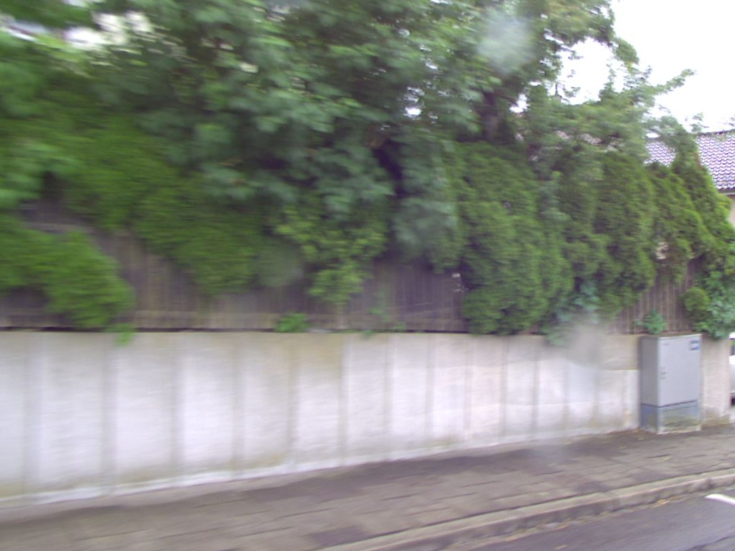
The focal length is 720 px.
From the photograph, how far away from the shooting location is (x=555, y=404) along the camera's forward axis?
807 cm

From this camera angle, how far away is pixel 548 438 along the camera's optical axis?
7959 mm

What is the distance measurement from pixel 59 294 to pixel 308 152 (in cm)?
207

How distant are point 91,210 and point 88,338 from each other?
0.91 metres

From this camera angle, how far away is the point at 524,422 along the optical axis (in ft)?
25.8

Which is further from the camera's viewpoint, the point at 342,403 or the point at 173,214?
the point at 342,403

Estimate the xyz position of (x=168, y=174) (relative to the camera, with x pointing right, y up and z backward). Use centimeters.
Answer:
(-147, 72, -581)

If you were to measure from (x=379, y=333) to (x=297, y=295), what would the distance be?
2.87ft

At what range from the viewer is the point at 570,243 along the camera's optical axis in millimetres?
7710

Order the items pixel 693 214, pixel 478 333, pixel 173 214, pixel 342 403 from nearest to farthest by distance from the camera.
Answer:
pixel 173 214, pixel 342 403, pixel 478 333, pixel 693 214

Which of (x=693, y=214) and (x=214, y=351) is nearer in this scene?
(x=214, y=351)

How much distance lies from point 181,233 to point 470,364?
10.5 ft

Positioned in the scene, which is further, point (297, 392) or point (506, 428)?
point (506, 428)

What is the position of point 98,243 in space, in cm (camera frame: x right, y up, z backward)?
(-198, 22, -581)

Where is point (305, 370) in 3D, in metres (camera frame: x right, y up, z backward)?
(-0.53, -0.82, -6.54)

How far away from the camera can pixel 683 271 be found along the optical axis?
8735mm

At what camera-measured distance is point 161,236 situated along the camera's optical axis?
582 cm

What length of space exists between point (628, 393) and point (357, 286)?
4.08 metres

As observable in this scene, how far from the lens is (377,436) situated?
22.6 ft

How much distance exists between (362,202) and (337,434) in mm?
2107

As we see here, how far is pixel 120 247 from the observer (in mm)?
5858

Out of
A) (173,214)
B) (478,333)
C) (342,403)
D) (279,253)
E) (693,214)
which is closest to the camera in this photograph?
(173,214)

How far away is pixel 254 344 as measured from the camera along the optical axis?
6314mm
